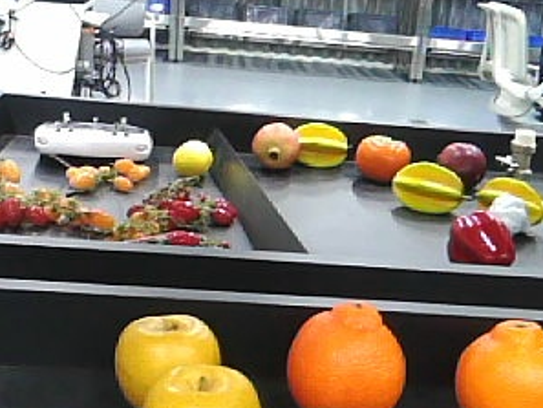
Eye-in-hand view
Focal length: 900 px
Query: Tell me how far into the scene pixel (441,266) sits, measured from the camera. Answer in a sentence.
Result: The estimated depth of pixel (441,266) from the camera is 885 mm.
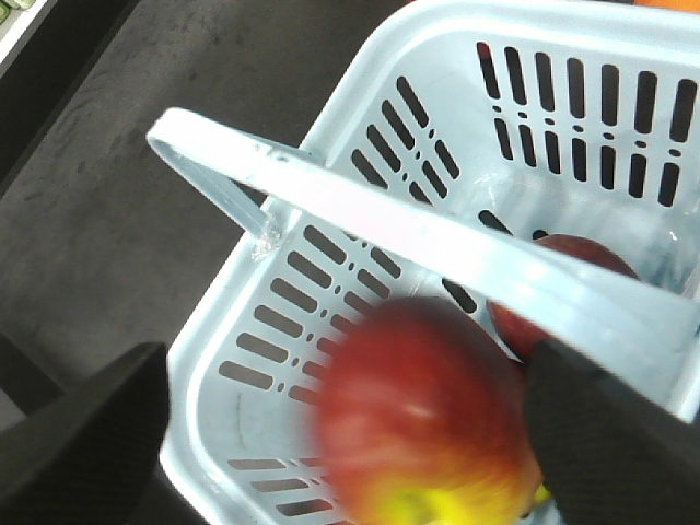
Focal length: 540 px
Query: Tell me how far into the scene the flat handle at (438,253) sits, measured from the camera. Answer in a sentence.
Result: The estimated depth of the flat handle at (438,253) from the camera is 124 mm.
